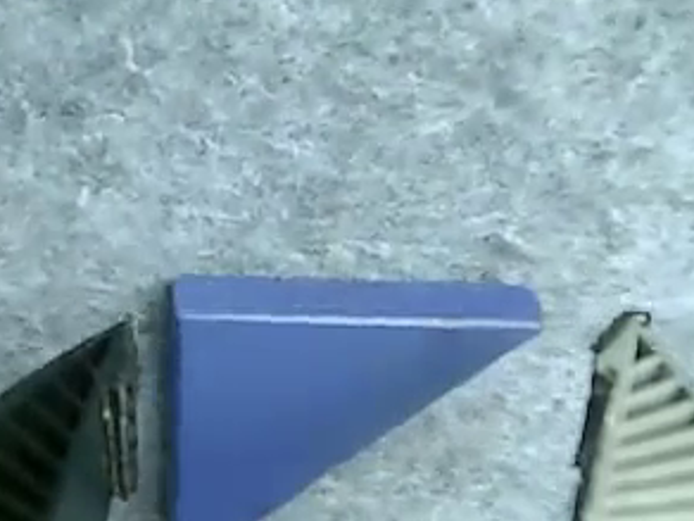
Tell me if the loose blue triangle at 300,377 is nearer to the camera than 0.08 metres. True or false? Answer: False.
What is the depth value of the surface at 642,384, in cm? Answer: 11.3 centimetres.
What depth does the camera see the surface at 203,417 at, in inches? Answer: 5.4 inches.
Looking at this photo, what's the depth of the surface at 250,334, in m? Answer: 0.131 metres.
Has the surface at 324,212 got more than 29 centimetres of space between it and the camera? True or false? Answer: False.
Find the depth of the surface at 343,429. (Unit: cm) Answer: 14.2 centimetres.
